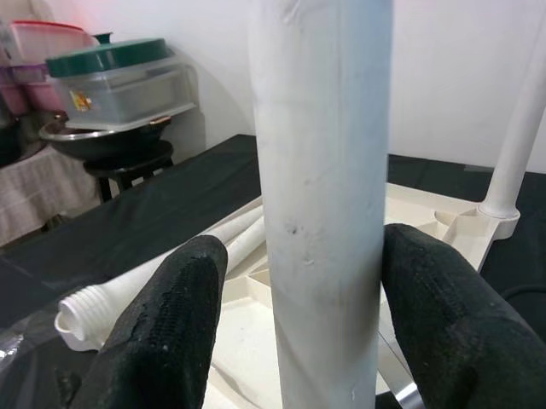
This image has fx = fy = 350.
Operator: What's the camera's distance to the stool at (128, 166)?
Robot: 93.2cm
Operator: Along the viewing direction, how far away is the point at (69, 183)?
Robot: 106.4cm
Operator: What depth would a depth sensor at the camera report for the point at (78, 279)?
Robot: 48.9cm
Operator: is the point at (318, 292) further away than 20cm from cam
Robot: Nope
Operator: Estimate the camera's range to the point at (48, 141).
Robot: 91.2cm
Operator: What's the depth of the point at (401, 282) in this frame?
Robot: 8.2cm
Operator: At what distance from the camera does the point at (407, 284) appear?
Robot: 7.9cm
